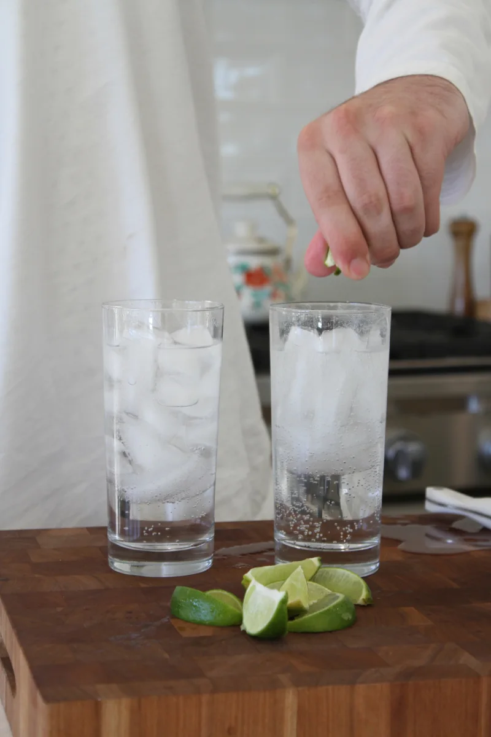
In the depth comparison of the lime wedge @ x=281, y=572 and the wooden pepper grinder, the closer one is the lime wedge.
The range from the camera to the clear glass tumbler @ x=161, y=432 is 3 feet.
Measured from the camera, the ceramic kettle is 6 feet away.
